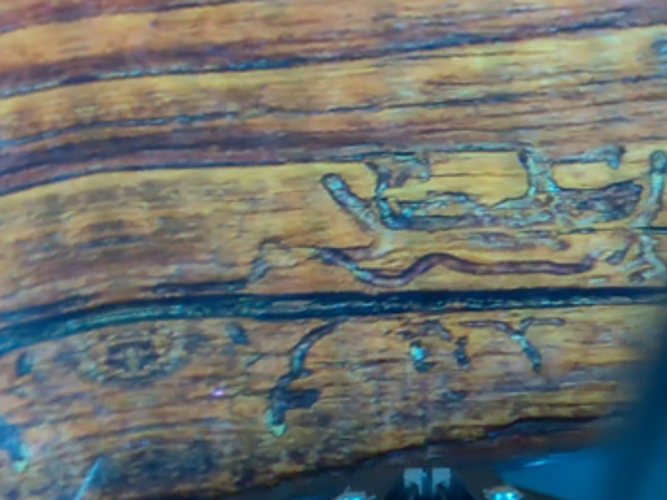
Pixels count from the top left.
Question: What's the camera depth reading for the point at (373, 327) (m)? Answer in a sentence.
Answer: I'd say 0.35 m.

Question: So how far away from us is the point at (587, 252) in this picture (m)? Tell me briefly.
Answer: Around 0.33 m.

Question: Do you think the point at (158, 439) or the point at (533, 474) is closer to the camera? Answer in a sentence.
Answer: The point at (533, 474) is closer.

